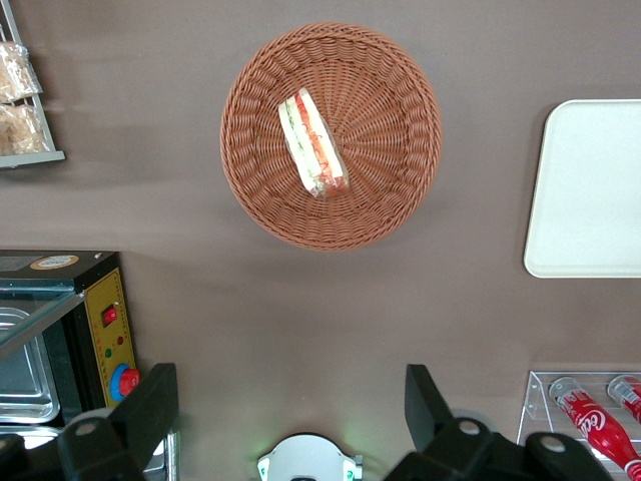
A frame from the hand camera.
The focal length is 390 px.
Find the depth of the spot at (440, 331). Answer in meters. It's about 0.658 meters away.
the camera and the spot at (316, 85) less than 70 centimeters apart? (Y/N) Y
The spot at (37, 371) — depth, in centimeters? Estimated at 57.6 centimeters.
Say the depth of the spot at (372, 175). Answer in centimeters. Approximately 56.9 centimeters.
